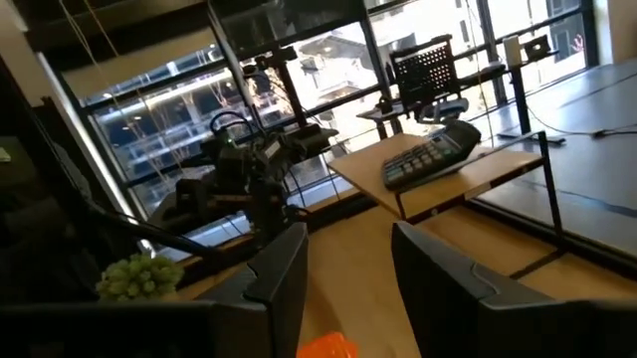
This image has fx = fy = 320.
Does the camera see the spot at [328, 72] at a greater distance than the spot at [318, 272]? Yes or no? yes
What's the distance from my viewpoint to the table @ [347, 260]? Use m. The camera is 0.61 m from the table @ [347, 260].
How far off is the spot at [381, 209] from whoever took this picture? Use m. Approximately 0.76 m.
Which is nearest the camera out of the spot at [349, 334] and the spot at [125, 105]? The spot at [349, 334] is the nearer one.
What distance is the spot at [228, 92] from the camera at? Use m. Roughly 3.43 m from the viewpoint.
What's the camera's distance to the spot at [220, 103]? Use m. About 3.44 m from the camera.
